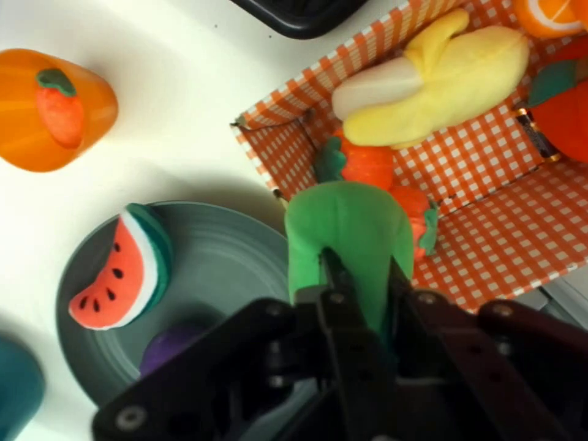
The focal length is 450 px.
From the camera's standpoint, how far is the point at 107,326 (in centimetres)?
36.4

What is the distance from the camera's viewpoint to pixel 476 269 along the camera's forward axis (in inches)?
11.85

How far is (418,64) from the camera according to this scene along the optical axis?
27.6cm

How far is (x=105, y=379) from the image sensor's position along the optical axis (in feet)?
1.350

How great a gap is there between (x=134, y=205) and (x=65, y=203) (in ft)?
0.317

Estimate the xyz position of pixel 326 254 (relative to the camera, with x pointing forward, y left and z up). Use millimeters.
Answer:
(156, -11, -12)

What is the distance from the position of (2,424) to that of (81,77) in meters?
0.307

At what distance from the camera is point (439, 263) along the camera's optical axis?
324 millimetres

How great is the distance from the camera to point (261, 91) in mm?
342

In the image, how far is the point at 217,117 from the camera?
350 millimetres

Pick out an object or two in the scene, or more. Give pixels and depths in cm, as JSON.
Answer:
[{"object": "orange cup", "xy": [10, 122], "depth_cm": 30.3}, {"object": "watermelon slice", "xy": [122, 275], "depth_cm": 33.4}, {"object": "banana", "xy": [448, 86], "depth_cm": 27.5}, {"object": "green pear", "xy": [348, 212], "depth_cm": 15.2}, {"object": "grey plate", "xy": [230, 245], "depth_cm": 37.6}]

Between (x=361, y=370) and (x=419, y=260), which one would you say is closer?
(x=361, y=370)

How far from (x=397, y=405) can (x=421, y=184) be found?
0.287 m

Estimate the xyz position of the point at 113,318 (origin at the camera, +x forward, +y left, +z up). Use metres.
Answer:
(0.355, 0.145, -0.079)

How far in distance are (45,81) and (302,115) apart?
178 mm

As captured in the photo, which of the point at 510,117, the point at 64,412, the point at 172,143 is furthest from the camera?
the point at 64,412

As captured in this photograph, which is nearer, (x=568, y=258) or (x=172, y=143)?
(x=568, y=258)

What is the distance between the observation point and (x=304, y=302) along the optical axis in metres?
0.137
